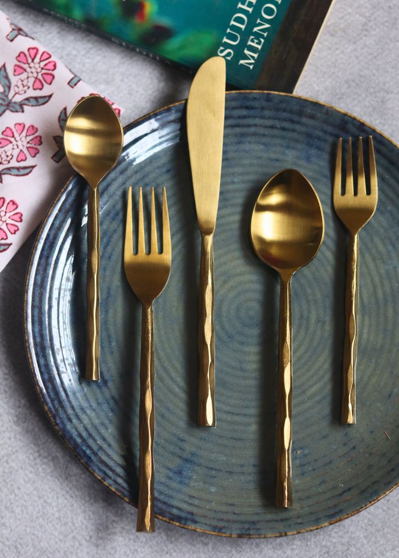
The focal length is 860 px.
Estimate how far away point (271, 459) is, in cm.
51.6
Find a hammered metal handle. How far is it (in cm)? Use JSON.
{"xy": [284, 401], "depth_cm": 51.1}
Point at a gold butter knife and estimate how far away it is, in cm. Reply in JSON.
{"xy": [206, 209], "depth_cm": 52.7}
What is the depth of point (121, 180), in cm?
53.4
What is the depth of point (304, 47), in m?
0.546
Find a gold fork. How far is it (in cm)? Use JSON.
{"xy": [146, 291], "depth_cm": 52.1}
